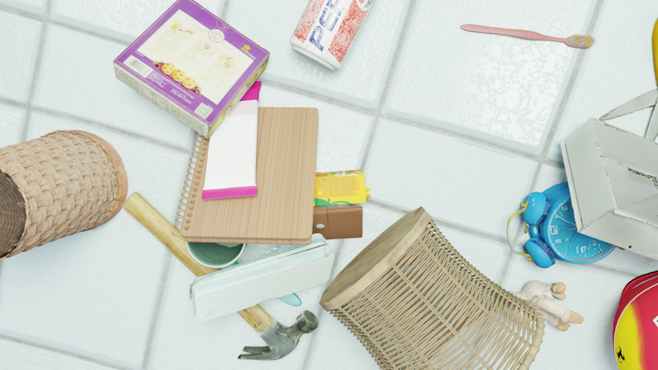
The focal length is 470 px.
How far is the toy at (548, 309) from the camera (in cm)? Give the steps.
Edge pixels: (529, 281), (582, 323)
Real size ≈ 9.8 cm
Apparent size = sqrt((582 - 529)^2 + (323 - 281)^2) = 68 px
Distance from the camera = focal length * real size / apparent size = 470 * 9.8 / 68 = 67.7 cm
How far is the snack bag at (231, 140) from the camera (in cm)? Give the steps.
Edge pixels: (255, 81), (251, 195)
Real size ≈ 15.3 cm
Apparent size = sqrt((255 - 251)^2 + (195 - 81)^2) = 114 px
Distance from the camera = focal length * real size / apparent size = 470 * 15.3 / 114 = 63.1 cm
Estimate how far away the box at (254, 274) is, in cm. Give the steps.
Edge pixels: (193, 306), (333, 254)
Real size ≈ 20.4 cm
Apparent size = sqrt((333 - 193)^2 + (306 - 254)^2) = 149 px
Distance from the camera = focal length * real size / apparent size = 470 * 20.4 / 149 = 64.3 cm
